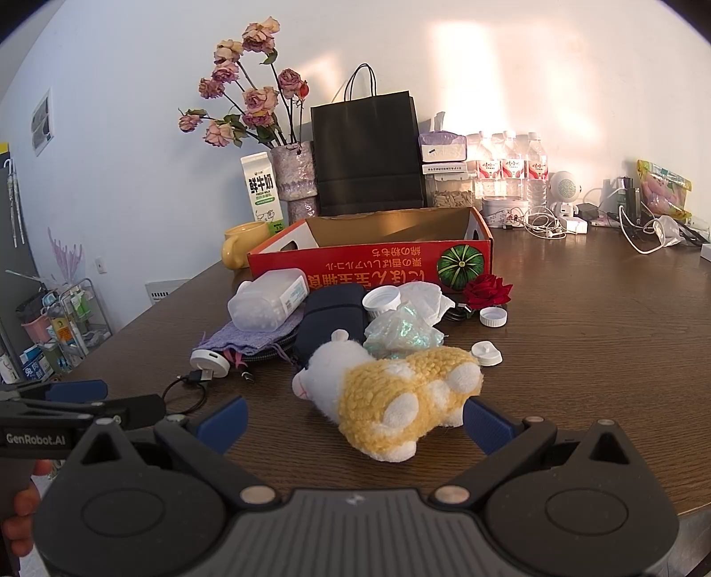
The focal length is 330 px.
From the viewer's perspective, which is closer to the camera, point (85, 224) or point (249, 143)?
point (249, 143)

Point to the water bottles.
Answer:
(511,166)

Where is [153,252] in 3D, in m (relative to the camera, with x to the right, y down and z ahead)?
(-0.863, -0.288, 1.192)

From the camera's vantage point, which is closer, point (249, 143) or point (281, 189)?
point (281, 189)

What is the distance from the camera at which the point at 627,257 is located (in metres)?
0.455

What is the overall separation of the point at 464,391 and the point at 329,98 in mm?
858

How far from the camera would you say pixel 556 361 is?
0.264 metres

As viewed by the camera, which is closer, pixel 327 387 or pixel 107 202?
pixel 327 387

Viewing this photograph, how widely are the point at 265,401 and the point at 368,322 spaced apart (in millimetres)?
134

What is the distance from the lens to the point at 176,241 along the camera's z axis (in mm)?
1126

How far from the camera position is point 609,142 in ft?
1.910

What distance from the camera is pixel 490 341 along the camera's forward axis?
11.39 inches

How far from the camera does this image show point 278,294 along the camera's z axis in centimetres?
35.1

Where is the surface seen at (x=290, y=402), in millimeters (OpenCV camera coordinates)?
(-56, 70, 273)

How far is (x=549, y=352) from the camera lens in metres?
0.276

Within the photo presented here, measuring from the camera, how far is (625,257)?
458 millimetres

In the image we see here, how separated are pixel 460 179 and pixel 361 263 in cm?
41.3

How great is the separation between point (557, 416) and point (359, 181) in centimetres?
68.6
